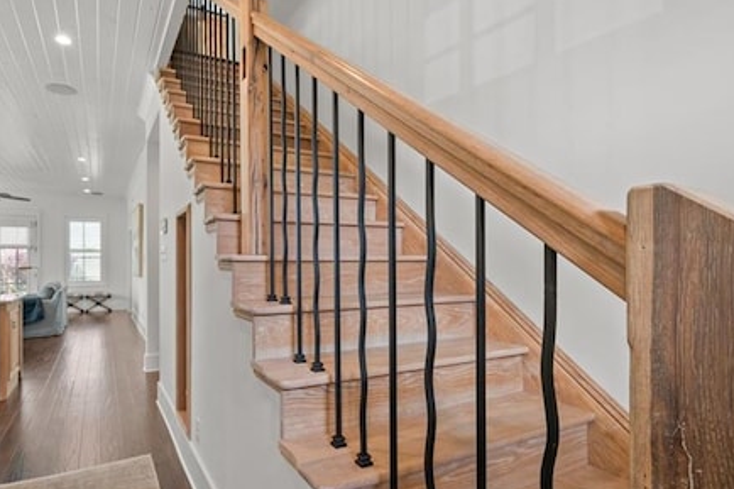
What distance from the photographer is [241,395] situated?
1.61 metres

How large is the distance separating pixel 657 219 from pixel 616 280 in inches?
3.3

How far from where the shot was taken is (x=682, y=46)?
145cm

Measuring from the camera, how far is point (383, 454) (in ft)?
3.95

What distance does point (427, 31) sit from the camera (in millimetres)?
2325

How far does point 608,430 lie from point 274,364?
42.8 inches

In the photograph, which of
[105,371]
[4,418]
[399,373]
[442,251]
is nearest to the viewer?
[399,373]

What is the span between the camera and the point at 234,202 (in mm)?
2019

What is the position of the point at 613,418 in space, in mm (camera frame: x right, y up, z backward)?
(779, -562, -1553)

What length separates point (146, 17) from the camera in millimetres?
2793

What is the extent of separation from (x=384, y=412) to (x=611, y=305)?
2.74 ft

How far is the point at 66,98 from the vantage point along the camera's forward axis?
4126 mm

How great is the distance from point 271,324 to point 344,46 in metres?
2.17

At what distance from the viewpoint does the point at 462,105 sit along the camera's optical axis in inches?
83.6

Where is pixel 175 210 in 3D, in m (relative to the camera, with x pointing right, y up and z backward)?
(-1.24, 0.21, -2.88)

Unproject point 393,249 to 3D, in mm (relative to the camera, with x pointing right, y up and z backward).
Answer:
(52, -13, -1021)

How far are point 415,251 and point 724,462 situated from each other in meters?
1.86

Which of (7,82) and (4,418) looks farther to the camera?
(7,82)

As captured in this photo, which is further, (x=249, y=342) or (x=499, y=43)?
(x=499, y=43)

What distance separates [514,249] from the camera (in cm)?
191

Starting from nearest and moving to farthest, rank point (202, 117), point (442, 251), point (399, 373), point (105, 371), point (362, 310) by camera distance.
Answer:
point (362, 310), point (399, 373), point (442, 251), point (202, 117), point (105, 371)

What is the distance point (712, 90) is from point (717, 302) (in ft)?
3.83

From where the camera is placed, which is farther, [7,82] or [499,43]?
[7,82]
